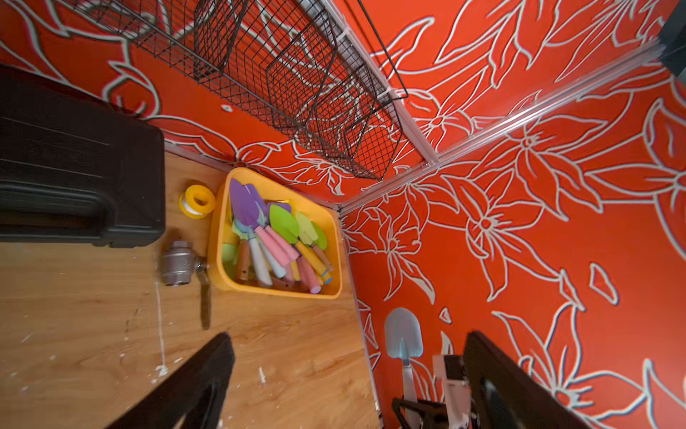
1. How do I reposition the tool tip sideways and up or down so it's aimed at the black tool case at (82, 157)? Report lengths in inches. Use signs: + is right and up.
-13.7, 0.0
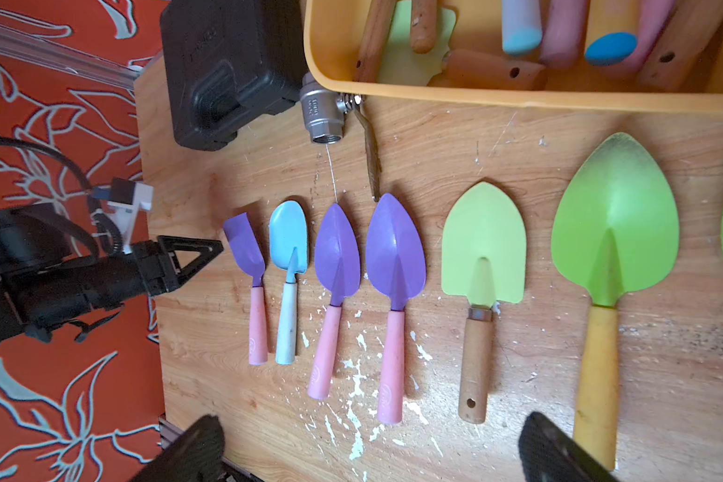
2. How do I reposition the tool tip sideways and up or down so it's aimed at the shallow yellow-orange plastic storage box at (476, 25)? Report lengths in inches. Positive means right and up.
3.4, 5.1
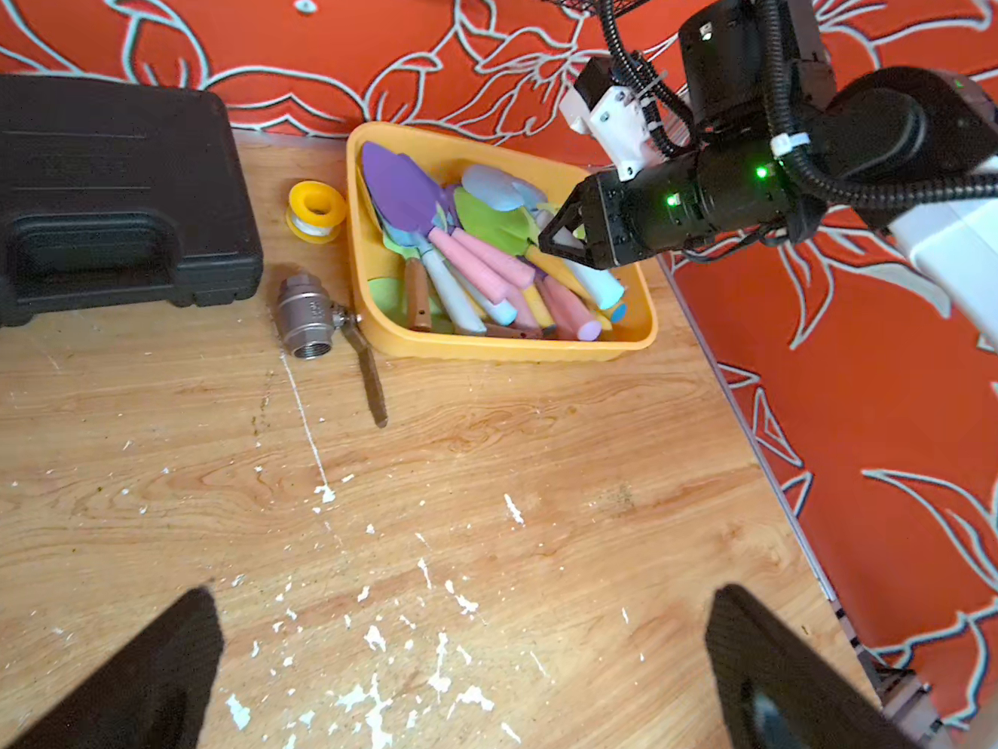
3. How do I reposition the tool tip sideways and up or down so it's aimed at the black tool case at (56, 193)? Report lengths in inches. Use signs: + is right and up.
-11.6, 0.0
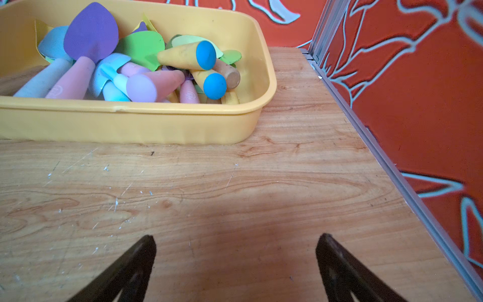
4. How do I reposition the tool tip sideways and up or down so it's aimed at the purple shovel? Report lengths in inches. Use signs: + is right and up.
-8.2, 4.3
